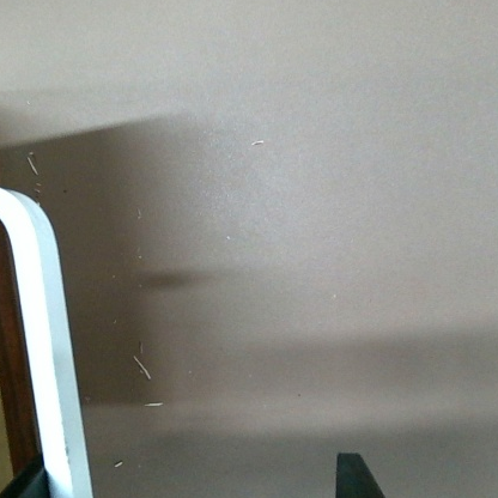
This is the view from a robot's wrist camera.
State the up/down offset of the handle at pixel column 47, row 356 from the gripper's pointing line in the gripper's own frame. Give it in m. Up by 0.046 m.
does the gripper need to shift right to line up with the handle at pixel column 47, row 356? No.
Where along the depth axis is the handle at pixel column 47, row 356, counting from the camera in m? Approximately 0.129 m.
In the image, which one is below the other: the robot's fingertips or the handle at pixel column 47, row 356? The robot's fingertips.
